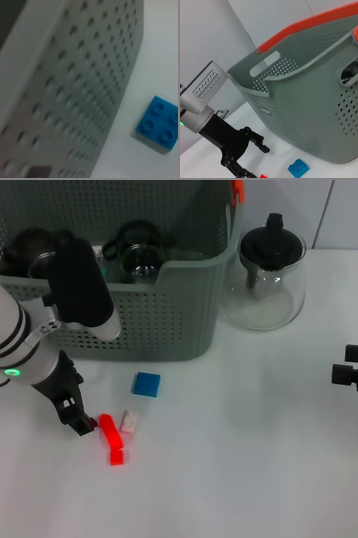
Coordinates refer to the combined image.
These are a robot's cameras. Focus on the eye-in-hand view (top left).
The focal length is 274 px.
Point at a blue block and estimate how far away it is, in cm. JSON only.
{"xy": [163, 123], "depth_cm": 20.8}
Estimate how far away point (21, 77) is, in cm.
7.2
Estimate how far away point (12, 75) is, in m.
0.072
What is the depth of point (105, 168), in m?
0.215
